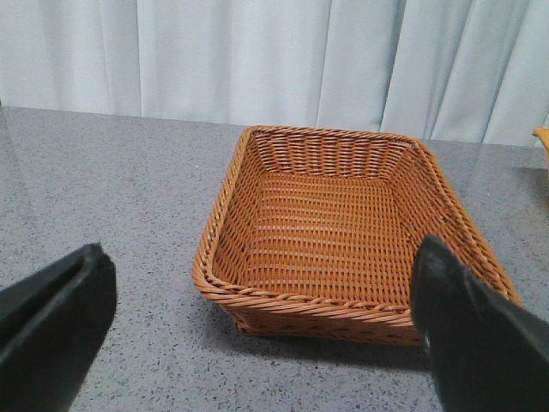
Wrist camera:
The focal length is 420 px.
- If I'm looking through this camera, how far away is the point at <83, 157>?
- The camera is 609 millimetres from the point at <83, 157>.
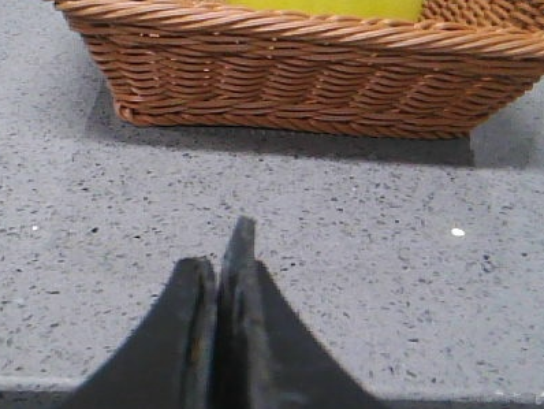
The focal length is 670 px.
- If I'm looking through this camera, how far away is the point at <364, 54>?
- The camera is 270 millimetres from the point at <364, 54>.
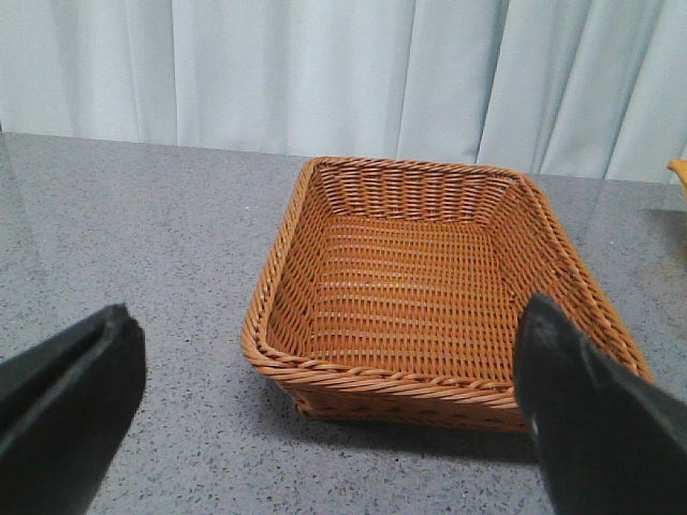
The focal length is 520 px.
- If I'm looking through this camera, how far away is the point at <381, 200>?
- The camera is 580 millimetres from the point at <381, 200>.
